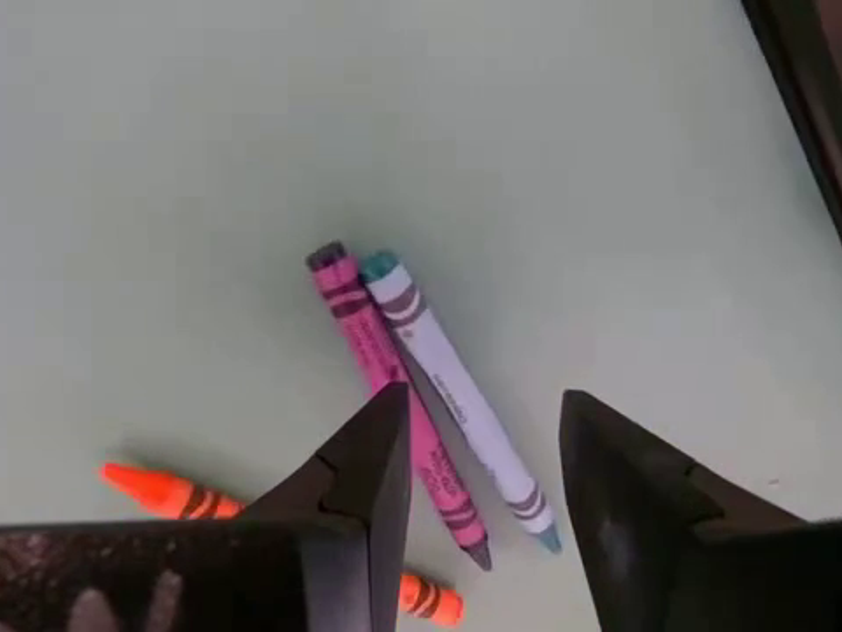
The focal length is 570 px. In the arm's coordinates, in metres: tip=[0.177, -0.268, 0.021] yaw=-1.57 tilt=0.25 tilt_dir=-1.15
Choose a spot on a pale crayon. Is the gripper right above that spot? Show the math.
Pale crayon: at (399, 297)
Spot straight below the gripper: (458, 374)
Error right in the image ≈ -0.014 m
Error up in the image ≈ 0.020 m
Image right, in the arm's axes = (cos(yaw), sin(yaw)) = (cos(-1.57), sin(-1.57)) = (0.001, -1.000)
Image up, in the arm's axes = (-sin(yaw), cos(yaw)) = (1.000, 0.001)
Move = error right · image right + error up · image up = -0.014 · (0.001, -1.000) + 0.020 · (1.000, 0.001) = (0.020, 0.014) m
Goal = tip + move = (0.177, -0.268) + (0.020, 0.014) = (0.197, -0.254) m
Length of the move = √(0.020² + 0.014²) = 0.024 m
Lined up (within 0.02 m)? 0.024 ≥ 0.02, so no
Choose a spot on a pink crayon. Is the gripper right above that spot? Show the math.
Pink crayon: at (332, 264)
Spot straight below the gripper: (458, 374)
Error right in the image ≈ -0.027 m
Error up in the image ≈ 0.027 m
Image right, in the arm's axes = (cos(yaw), sin(yaw)) = (cos(-1.57), sin(-1.57)) = (0.001, -1.000)
Image up, in the arm's axes = (-sin(yaw), cos(yaw)) = (1.000, 0.001)
Move = error right · image right + error up · image up = -0.027 · (0.001, -1.000) + 0.027 · (1.000, 0.001) = (0.027, 0.027) m
Goal = tip + move = (0.177, -0.268) + (0.027, 0.027) = (0.204, -0.241) m
Length of the move = √(0.027² + 0.027²) = 0.038 m
Lined up (within 0.02 m)? 0.038 ≥ 0.02, so no
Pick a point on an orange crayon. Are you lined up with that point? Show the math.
Orange crayon: at (176, 499)
Spot straight below the gripper: (458, 374)
Error right in the image ≈ -0.064 m
Error up in the image ≈ -0.026 m
Image right, in the arm's axes = (cos(yaw), sin(yaw)) = (cos(-1.57), sin(-1.57)) = (0.001, -1.000)
Image up, in the arm's axes = (-sin(yaw), cos(yaw)) = (1.000, 0.001)
Move = error right · image right + error up · image up = -0.064 · (0.001, -1.000) + (-0.026) · (1.000, 0.001) = (-0.026, 0.064) m
Goal = tip + move = (0.177, -0.268) + (-0.026, 0.064) = (0.151, -0.204) m
Length of the move = √((-0.026)² + 0.064²) = 0.069 m
Lined up (within 0.02 m)? 0.069 ≥ 0.02, so no
